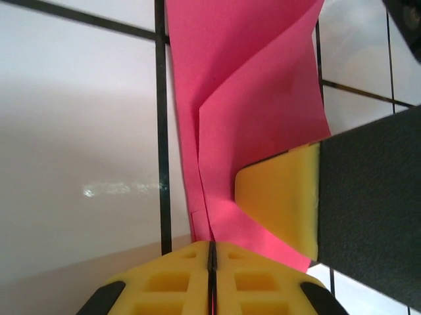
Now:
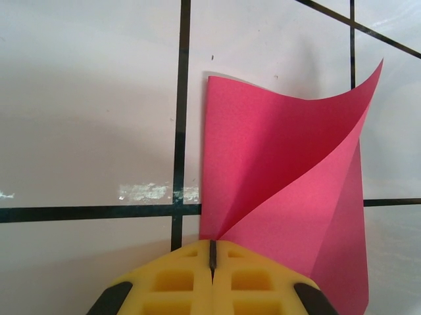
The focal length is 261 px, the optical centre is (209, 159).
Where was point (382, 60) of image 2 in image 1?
out of view
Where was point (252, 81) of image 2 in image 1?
out of view
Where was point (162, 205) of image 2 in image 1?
[145, 29]
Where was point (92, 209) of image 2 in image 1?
[76, 13]
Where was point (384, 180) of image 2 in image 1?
[345, 69]
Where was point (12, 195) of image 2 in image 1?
out of view
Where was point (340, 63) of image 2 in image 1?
out of view
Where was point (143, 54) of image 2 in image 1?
out of view
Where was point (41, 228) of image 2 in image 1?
[24, 16]
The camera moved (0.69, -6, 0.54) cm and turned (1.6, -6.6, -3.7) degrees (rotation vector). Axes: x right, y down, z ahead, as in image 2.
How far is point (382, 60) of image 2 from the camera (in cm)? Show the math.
Match in image 1: out of view, so can't triangulate
Depth by eye ≈ 15.5 cm
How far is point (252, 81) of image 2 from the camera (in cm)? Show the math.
Match in image 1: out of view, so can't triangulate
Depth by eye ≈ 10.9 cm
